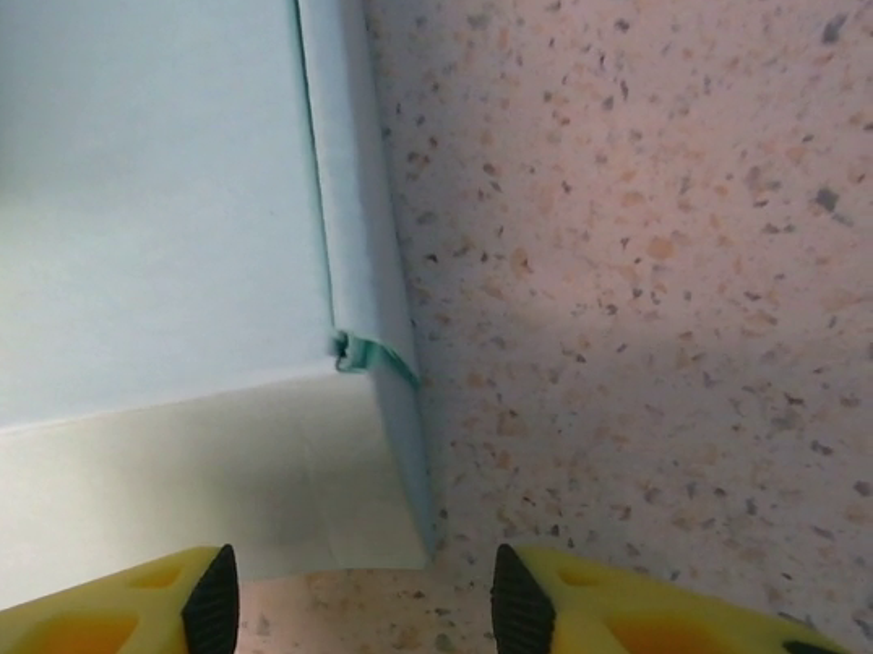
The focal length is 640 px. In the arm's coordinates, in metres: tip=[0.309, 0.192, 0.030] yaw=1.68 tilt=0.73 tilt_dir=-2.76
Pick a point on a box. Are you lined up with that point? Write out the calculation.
Box: at (132, 351)
Where the gripper would land if it went straight down: (387, 567)
Error right in the picture: about -0.027 m
Error up in the picture: about 0.031 m
Picture right, in the arm's axes = (cos(yaw), sin(yaw)) = (cos(1.68), sin(1.68)) = (-0.109, 0.994)
Picture up, in the arm's axes = (-sin(yaw), cos(yaw)) = (-0.994, -0.109)
Move = error right * picture right + error up * picture up = -0.027 * (-0.109, 0.994) + 0.031 * (-0.994, -0.109) = (-0.028, -0.030) m
Goal = tip + move = (0.309, 0.192) + (-0.028, -0.030) = (0.281, 0.162) m
Distance to move = sqrt((-0.028)^2 + (-0.030)^2) = 0.041 m
Lined up (within 0.02 m)? 0.041 >= 0.02, so no
